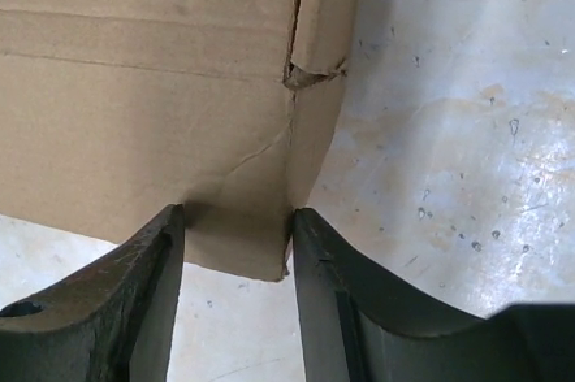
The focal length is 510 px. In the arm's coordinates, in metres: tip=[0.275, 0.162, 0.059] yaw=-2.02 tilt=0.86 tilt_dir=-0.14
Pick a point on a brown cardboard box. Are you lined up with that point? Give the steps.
Brown cardboard box: at (91, 33)
Where the gripper would land, going straight down: (233, 224)
Gap right in the picture ≈ -0.038 m
Gap up in the picture ≈ 0.054 m
Picture right, in the arm's axes = (cos(yaw), sin(yaw)) = (cos(-2.02), sin(-2.02)) = (-0.434, -0.901)
Picture up, in the arm's axes = (-sin(yaw), cos(yaw)) = (0.901, -0.434)
Move = gap right × picture right + gap up × picture up = -0.038 × (-0.434, -0.901) + 0.054 × (0.901, -0.434) = (0.065, 0.011) m
New position = tip + move = (0.275, 0.162) + (0.065, 0.011) = (0.340, 0.173) m
Length of the move = √(0.065² + 0.011²) = 0.066 m
Lined up (within 0.02 m)? 0.066 ≥ 0.02, so no
